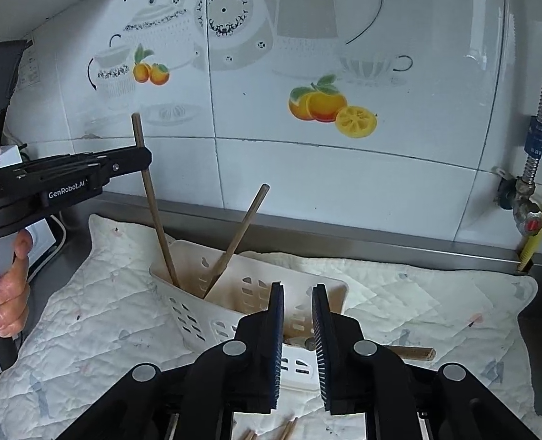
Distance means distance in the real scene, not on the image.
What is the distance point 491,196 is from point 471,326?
0.653 feet

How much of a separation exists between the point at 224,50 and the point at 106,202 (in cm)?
34.7

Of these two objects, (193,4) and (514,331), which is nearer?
(193,4)

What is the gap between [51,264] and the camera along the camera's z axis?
0.515 m

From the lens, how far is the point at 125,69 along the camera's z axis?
1.129 feet

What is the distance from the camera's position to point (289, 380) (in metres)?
0.294

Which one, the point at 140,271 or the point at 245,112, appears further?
the point at 140,271

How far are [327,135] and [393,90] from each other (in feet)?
0.304

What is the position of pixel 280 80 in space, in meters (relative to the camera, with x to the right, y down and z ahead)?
(0.008, -0.156, 0.302)

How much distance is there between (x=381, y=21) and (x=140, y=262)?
1.683ft

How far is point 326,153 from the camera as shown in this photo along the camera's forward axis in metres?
0.337

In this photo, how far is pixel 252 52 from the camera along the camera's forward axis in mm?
291

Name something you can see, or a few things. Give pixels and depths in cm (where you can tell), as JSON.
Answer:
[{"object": "white utensil caddy", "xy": [219, 305]}, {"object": "quilted mat", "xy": [114, 324], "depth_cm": 38.4}]

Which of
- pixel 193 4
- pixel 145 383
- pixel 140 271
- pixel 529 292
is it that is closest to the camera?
pixel 145 383

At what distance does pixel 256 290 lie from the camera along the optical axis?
313 millimetres

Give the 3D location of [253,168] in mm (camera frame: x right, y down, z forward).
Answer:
(-24, -67, 379)

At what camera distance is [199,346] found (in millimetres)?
335

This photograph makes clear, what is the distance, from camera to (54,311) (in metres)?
0.391
